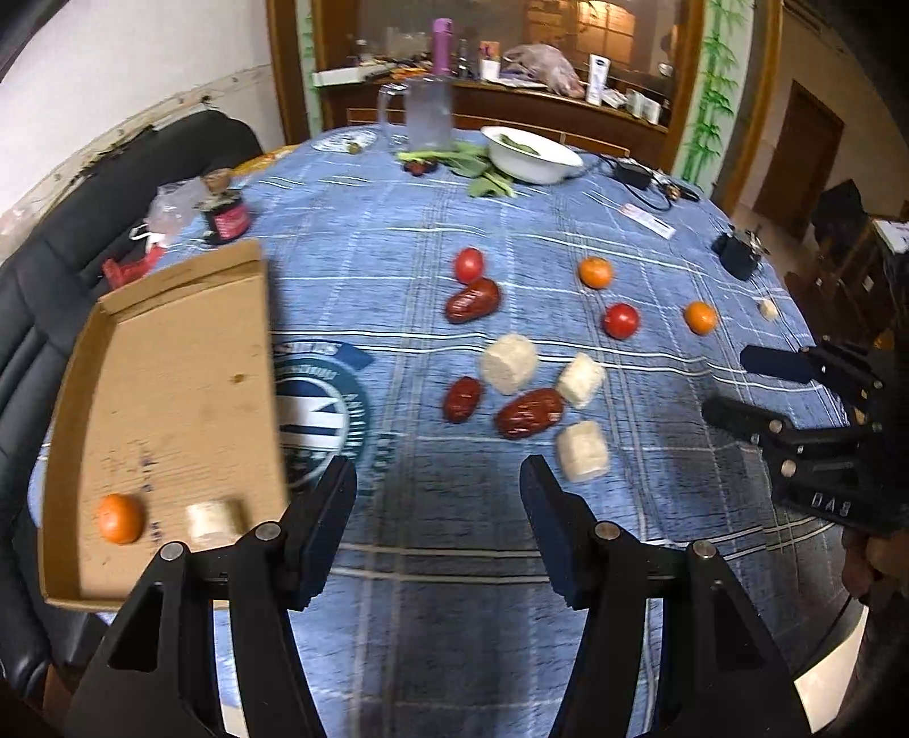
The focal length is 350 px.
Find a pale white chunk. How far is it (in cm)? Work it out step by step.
Position in the image: (506, 362)
Endpoints: (486, 382), (533, 345)
Span in pixels = √((533 − 486)² + (382 − 345)²) = 60 px
Physical span ≈ 3.9 cm
Depth = focal length × physical span ÷ span in pixels = 350 × 3.9 ÷ 60 = 22.8 cm
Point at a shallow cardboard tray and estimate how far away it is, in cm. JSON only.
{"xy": [165, 416], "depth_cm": 20.0}
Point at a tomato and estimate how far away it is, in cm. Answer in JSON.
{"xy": [620, 321], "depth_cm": 24.9}
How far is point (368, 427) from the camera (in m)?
0.213
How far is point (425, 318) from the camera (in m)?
0.272
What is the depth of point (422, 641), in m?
0.135
